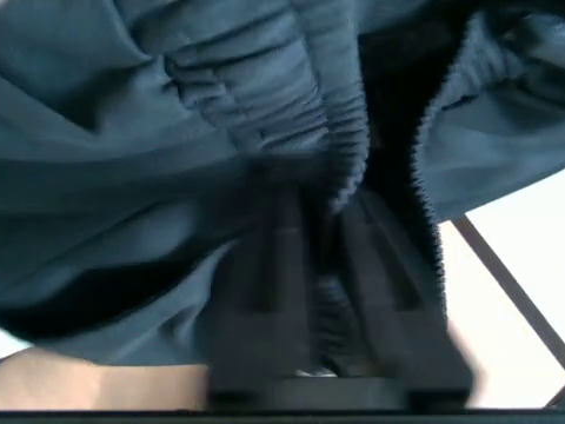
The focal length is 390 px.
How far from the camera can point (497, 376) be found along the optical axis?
4.312 ft

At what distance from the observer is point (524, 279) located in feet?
4.526

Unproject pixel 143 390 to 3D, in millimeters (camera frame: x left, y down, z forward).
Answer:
(405, 516, 1101)

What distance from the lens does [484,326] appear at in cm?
138.7

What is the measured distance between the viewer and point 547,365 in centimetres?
136.6

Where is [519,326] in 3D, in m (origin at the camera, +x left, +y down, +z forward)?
(-0.886, 0.430, 1.407)

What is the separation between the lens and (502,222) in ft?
4.474

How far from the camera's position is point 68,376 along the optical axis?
1.071m

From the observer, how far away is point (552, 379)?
4.398ft

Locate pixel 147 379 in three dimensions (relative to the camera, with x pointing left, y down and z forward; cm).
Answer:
(39.5, 49.1, 111.4)

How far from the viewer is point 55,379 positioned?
1.060 m

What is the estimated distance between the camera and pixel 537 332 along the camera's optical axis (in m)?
1.404
